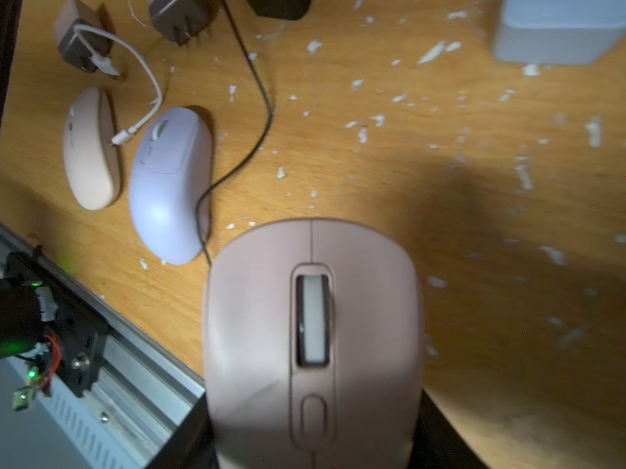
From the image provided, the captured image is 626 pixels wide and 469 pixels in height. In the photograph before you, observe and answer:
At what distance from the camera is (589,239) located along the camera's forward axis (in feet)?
0.383

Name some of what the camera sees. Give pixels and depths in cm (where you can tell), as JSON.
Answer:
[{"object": "lavender plastic mouse", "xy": [170, 183], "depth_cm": 17.4}, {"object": "scuffed light-wood tabletop", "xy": [452, 183], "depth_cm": 13.7}, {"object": "flat peach mouse", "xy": [90, 150], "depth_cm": 22.6}, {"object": "rounded matte-pink plastic wireless mouse", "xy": [310, 325]}, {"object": "short white cable", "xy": [152, 77]}]

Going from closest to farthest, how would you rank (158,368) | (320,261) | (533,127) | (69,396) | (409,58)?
(320,261) → (533,127) → (409,58) → (158,368) → (69,396)

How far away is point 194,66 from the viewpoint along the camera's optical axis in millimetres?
211

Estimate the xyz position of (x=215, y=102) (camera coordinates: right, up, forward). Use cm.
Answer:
(-7.6, 9.6, 20.1)

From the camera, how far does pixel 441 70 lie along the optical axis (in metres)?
0.141

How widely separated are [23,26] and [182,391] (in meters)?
0.486

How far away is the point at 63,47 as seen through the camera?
24.1 cm

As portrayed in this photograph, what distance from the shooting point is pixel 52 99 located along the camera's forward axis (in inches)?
11.71

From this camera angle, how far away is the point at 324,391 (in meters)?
0.061

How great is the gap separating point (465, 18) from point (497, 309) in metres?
0.138

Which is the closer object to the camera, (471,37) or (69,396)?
(471,37)

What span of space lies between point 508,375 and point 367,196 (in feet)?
0.345

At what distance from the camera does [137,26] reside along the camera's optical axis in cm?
24.2

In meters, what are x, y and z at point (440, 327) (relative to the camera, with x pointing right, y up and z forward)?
(0.065, -0.044, 0.137)

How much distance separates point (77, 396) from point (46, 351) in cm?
5.9

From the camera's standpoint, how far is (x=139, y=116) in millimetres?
236

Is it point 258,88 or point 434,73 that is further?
point 258,88
